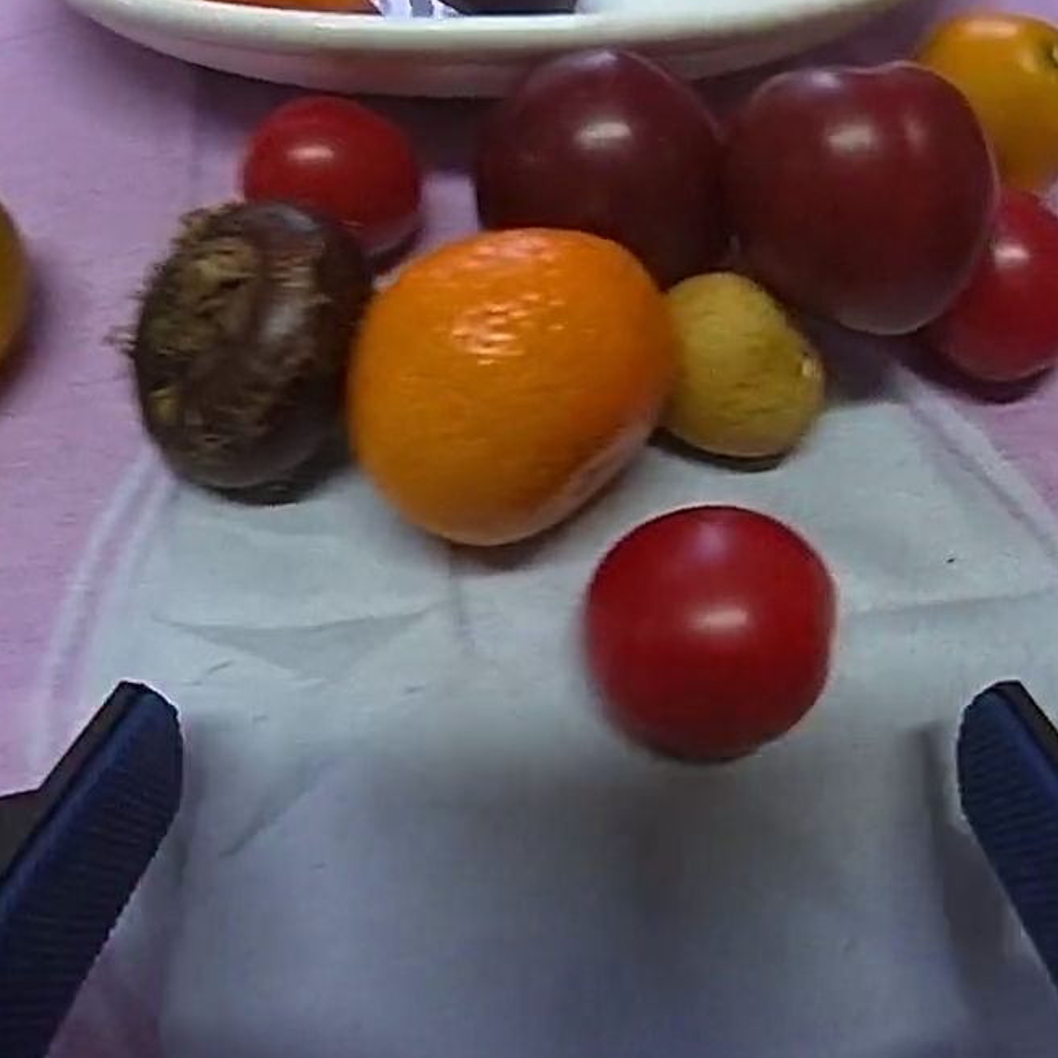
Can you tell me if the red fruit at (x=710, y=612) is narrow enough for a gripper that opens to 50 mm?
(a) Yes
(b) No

a

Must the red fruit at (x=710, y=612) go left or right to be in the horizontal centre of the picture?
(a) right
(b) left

b

